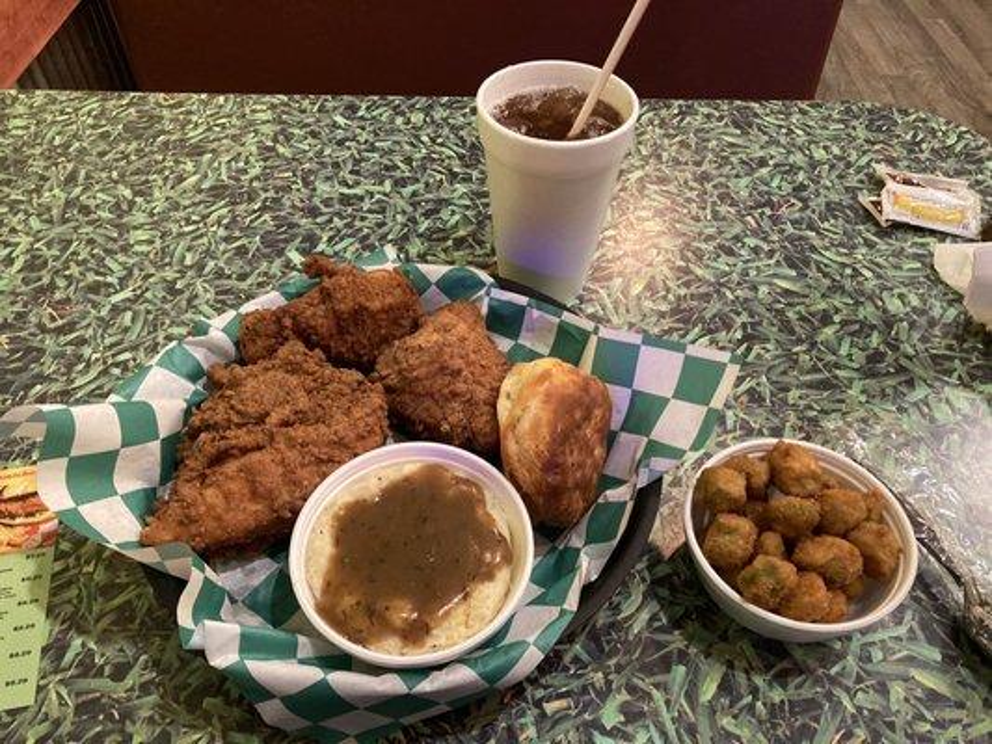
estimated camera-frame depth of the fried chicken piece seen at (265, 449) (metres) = 0.617
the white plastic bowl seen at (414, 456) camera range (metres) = 0.625
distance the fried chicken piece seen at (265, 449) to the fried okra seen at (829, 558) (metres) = 0.282
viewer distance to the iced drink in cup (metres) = 0.656
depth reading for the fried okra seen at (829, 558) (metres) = 0.567
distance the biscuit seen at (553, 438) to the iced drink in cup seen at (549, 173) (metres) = 0.152
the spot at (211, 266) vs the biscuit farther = spot at (211, 266)
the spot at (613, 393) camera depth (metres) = 0.642
